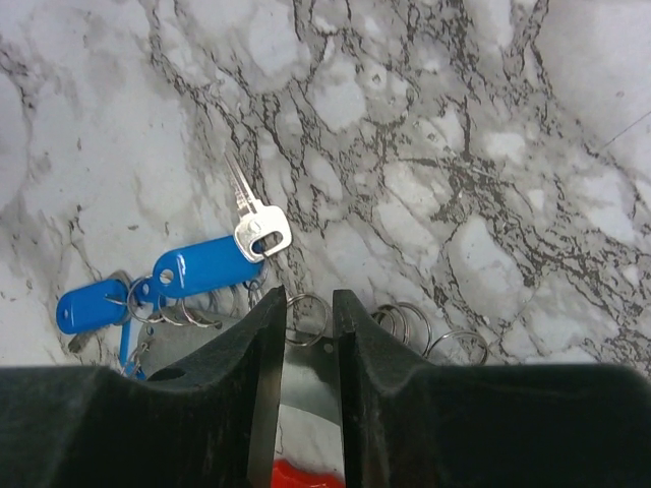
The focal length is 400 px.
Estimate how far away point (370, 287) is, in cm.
16.6
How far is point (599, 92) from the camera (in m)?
0.144
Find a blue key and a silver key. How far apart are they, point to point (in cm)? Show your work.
Blue key: at (211, 264), depth ~ 17.4 cm
Silver key: at (260, 219), depth ~ 17.7 cm
Offset across the image ~ 2.9 cm
Depth offset = 17.7 - 17.4 = 0.3 cm
Straight-line distance = sqrt(offset across the image**2 + depth offset**2) = sqrt(2.9**2 + 0.3**2) = 2.9 cm
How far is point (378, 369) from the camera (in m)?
0.075
